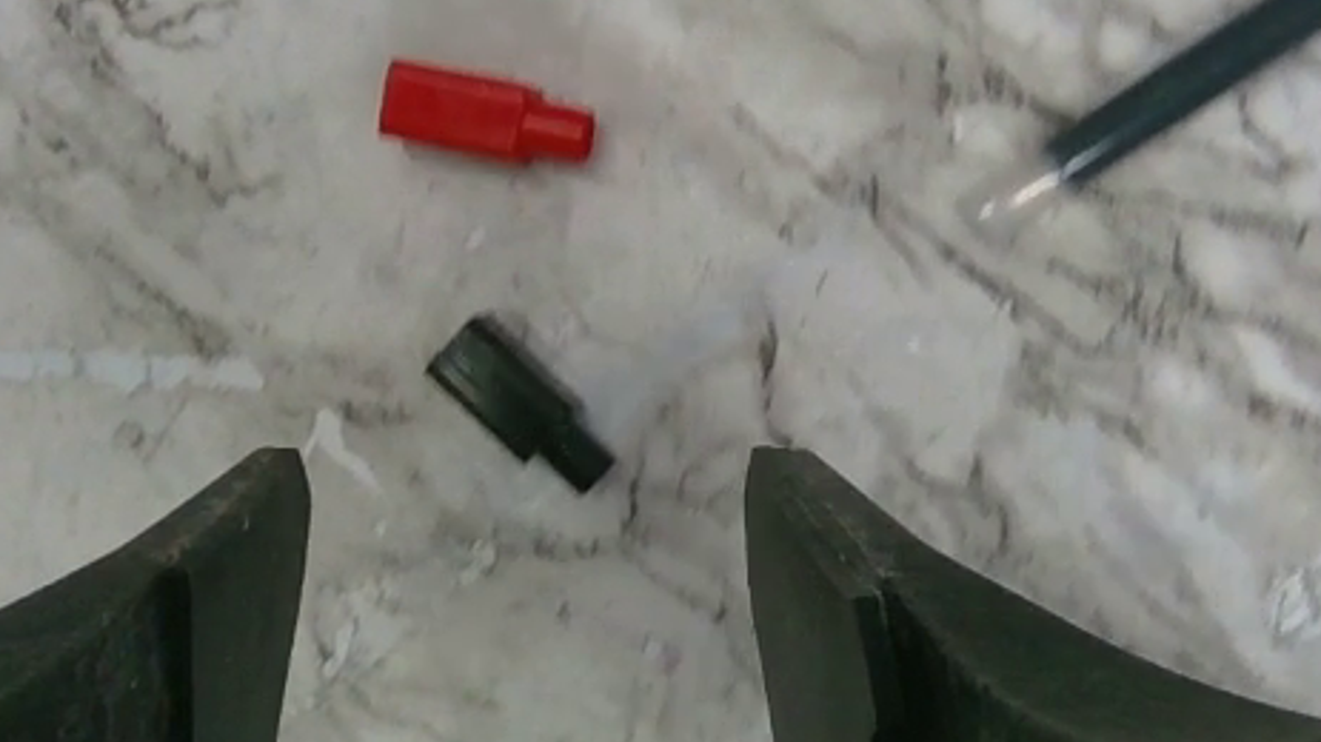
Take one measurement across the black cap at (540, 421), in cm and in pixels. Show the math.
Real span ~ 3.4 cm
Edges: (451, 337), (601, 478)
Span in the image = sqrt((601 - 451)**2 + (478 - 337)**2) = 206 px
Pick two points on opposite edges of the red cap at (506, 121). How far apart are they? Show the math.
Real span ~ 3.5 cm
Edges: (383, 95), (595, 140)
Span in the image = sqrt((595 - 383)**2 + (140 - 95)**2) = 217 px
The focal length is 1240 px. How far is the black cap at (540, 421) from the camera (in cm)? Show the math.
Depth = focal length * real span / span in the image = 1240 * 3.4 / 206 = 20.5 cm
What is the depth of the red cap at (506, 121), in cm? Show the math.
Depth = focal length * real span / span in the image = 1240 * 3.5 / 217 = 20.0 cm
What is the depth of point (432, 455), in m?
0.215
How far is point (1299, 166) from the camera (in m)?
0.187
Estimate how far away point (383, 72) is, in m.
0.211
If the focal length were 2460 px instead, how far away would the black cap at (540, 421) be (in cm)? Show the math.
Depth = focal length * real span / span in the image = 2460 * 3.4 / 206 = 40.6 cm
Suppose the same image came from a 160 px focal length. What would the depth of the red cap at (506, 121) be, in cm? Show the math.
Depth = focal length * real span / span in the image = 160 * 3.5 / 217 = 2.6 cm
